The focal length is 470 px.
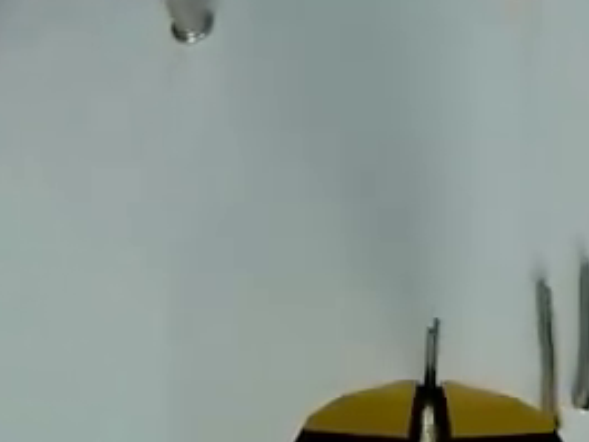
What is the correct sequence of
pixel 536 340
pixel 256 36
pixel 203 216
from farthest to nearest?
1. pixel 256 36
2. pixel 203 216
3. pixel 536 340

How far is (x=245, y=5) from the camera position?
188 millimetres

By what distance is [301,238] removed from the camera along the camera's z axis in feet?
0.509

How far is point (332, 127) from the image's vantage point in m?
0.166

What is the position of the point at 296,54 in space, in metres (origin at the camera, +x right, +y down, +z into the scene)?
(-0.001, -0.065, 0.177)

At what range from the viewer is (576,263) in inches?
5.61

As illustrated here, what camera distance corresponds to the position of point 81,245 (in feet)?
0.531

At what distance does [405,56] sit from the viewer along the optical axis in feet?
0.568

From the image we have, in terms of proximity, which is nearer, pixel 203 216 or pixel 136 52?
pixel 203 216

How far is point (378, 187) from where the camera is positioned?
15.8 centimetres

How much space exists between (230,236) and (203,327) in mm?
31

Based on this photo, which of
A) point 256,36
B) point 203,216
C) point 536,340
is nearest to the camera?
point 536,340

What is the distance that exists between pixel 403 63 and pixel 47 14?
17.9 cm

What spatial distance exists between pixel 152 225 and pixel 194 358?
0.048m

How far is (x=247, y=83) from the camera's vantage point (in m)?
0.175

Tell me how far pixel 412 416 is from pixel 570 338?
0.078m

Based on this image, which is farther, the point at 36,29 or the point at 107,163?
the point at 36,29

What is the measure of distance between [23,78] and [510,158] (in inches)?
8.46

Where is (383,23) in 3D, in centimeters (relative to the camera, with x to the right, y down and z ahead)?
(3.4, -8.1, 17.9)

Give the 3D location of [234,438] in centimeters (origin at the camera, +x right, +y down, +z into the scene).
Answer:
(-2.2, 6.8, 13.8)

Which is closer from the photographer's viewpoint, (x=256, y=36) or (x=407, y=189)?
(x=407, y=189)

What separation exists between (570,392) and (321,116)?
13.0 centimetres

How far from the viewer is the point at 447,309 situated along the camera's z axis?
5.65 inches
